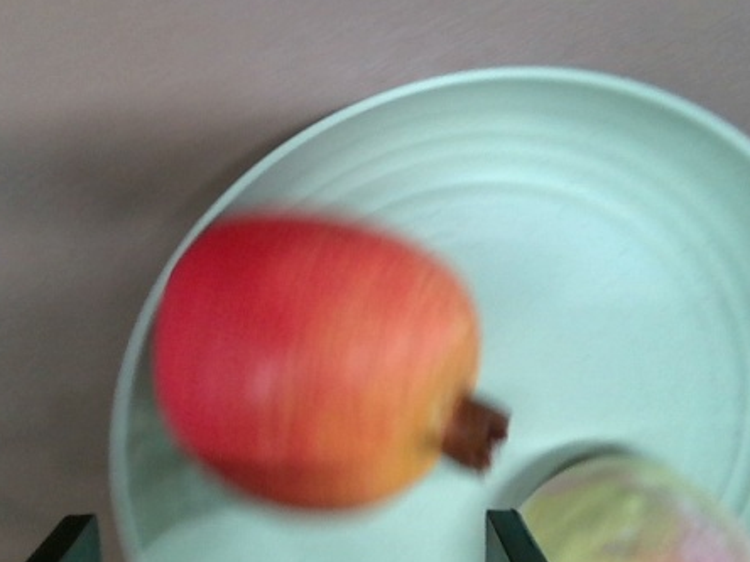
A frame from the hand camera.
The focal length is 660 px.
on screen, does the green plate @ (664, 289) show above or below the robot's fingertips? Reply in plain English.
The green plate @ (664, 289) appears above the robot's fingertips in the photo.
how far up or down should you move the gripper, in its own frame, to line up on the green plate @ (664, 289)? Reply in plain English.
The TCP, moving up or down in the tool frame to center on the green plate, needs to go 5.4cm up.
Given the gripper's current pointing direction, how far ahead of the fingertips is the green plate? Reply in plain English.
The forward offset of the green plate from the gripper's fingertips along the tool axis is 4.6cm.
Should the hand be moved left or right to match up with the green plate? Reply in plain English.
Measured against the claw, the green plate lies right.
